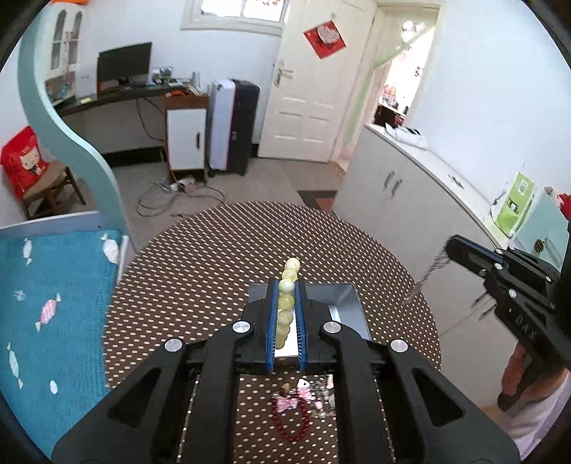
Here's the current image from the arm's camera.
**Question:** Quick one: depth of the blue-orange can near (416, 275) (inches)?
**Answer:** No blue-orange can in this image

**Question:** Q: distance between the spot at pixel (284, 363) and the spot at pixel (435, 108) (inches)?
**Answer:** 67.1 in

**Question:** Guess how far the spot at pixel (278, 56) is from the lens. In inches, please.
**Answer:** 57.9 in

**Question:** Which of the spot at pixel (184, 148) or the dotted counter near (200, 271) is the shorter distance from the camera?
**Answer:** The dotted counter near (200, 271)

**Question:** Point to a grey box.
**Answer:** (348, 303)

